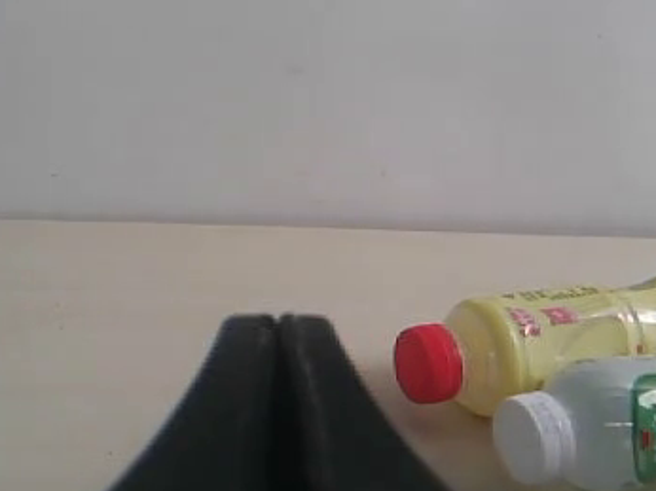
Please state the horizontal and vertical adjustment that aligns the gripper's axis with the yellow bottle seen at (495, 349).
Right 11.4 centimeters / down 20.4 centimeters.
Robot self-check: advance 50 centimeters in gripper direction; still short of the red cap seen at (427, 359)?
No.
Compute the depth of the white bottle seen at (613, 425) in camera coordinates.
43.6 centimeters.
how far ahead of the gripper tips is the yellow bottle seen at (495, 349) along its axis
31.8 centimeters.
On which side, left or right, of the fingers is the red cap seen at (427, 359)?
Right.
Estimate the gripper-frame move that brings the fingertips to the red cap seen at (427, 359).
Right 7.8 centimeters / down 21.0 centimeters / forward 31.8 centimeters.
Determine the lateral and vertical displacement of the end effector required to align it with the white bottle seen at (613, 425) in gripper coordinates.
Right 15.5 centimeters / down 20.7 centimeters.
